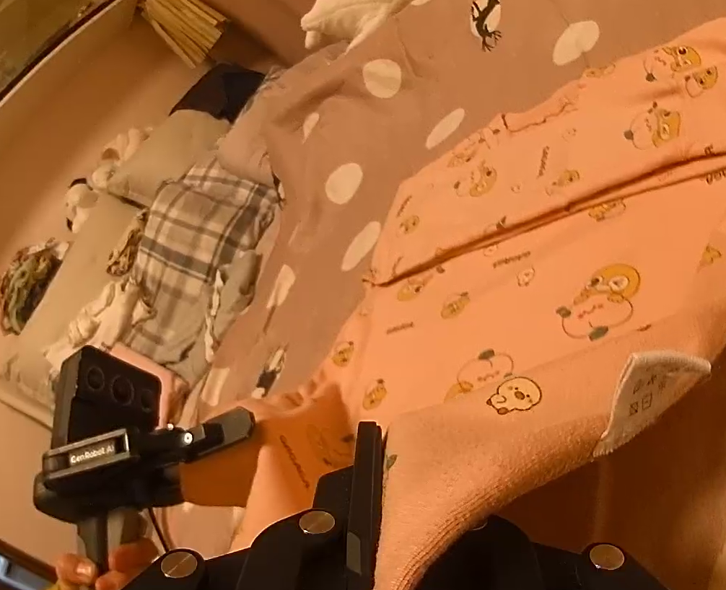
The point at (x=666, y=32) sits ten inches from the camera.
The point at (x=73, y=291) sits forty-two inches from the camera.
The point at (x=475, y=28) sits twenty inches from the camera.
